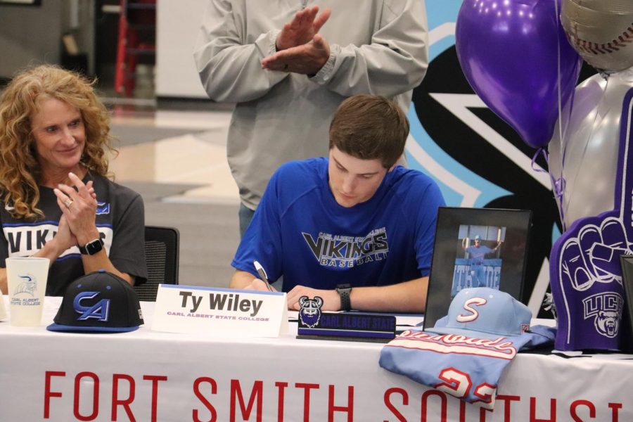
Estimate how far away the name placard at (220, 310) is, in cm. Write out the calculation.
Edges: (154, 308), (287, 316)
Real size ≈ 28.6 cm
Apparent size = √((287 - 154)² + (316 - 308)²) = 133 px
Focal length ≈ 2130 px
Depth = focal length · real size / apparent size = 2130 · 28.6 / 133 = 458.0 cm
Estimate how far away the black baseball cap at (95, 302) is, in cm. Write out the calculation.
Edges: (51, 324), (143, 323)
Real size ≈ 19.7 cm
Apparent size = √((143 - 51)² + (324 - 323)²) = 92 px
Depth = focal length · real size / apparent size = 2130 · 19.7 / 92 = 456.1 cm
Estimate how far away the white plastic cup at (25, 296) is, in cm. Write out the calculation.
Edges: (28, 256), (28, 326)
Real size ≈ 15.1 cm
Apparent size = 326 - 256 = 70 px
Depth = focal length · real size / apparent size = 2130 · 15.1 / 70 = 459.5 cm
